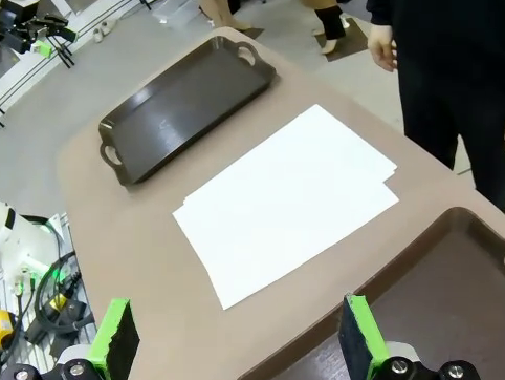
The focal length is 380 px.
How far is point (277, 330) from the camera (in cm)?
47.8
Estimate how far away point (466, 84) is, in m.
0.599
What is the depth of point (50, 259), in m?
0.908
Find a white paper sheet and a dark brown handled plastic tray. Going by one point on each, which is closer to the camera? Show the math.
White paper sheet: at (298, 194), depth ≈ 58.6 cm
Dark brown handled plastic tray: at (446, 299), depth ≈ 40.2 cm
Compare the depths: 40.2 < 58.6
Closer to the camera: dark brown handled plastic tray
